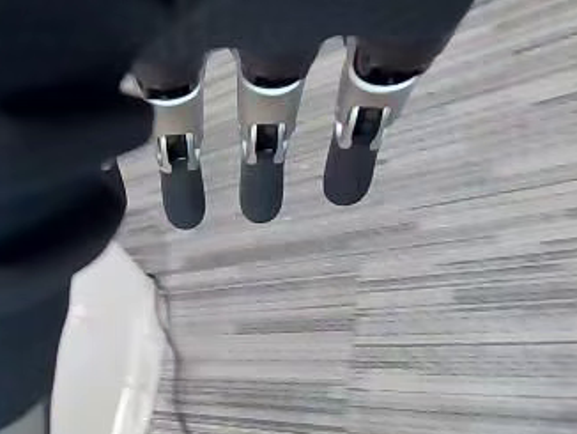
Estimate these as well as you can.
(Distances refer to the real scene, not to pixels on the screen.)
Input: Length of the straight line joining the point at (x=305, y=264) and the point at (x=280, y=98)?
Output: 0.625 meters.
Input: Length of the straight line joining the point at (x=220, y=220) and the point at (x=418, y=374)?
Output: 0.393 meters.
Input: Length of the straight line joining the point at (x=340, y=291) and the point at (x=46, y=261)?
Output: 0.678 meters.
